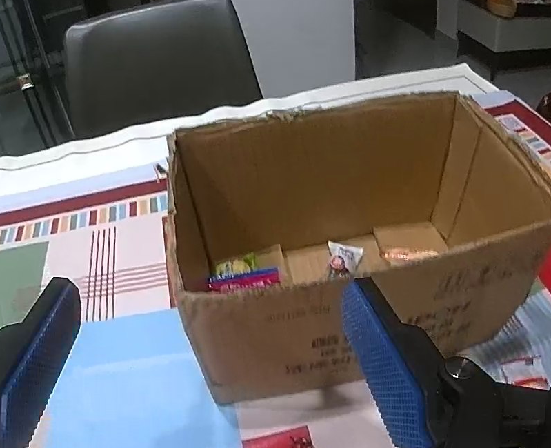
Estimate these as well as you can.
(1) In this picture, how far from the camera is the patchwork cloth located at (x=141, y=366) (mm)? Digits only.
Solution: 325
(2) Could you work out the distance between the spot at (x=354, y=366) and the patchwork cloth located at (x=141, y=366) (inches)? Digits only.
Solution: 6.7
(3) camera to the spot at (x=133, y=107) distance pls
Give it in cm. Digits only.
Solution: 80.7
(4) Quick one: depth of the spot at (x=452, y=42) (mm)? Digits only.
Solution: 2414
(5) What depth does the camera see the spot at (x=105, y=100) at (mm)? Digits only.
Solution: 790
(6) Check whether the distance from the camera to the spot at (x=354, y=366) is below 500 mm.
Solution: Yes.
